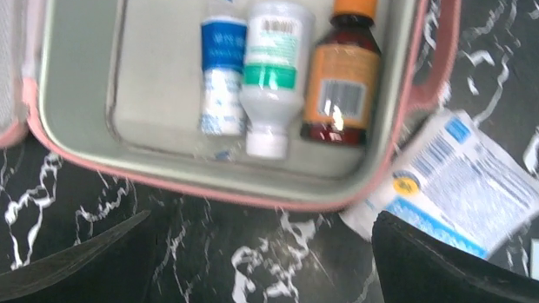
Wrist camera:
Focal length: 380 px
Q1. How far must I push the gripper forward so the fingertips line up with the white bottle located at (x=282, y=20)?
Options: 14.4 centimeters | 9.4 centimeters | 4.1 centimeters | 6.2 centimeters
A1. 14.4 centimeters

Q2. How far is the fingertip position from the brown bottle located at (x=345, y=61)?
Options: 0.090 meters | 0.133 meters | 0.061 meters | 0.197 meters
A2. 0.133 meters

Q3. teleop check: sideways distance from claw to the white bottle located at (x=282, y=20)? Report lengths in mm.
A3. Right by 18 millimeters.

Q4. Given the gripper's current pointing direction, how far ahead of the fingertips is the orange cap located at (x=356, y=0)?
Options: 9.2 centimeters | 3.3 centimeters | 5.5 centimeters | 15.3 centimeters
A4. 15.3 centimeters

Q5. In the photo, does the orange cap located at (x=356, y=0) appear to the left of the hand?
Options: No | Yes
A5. No

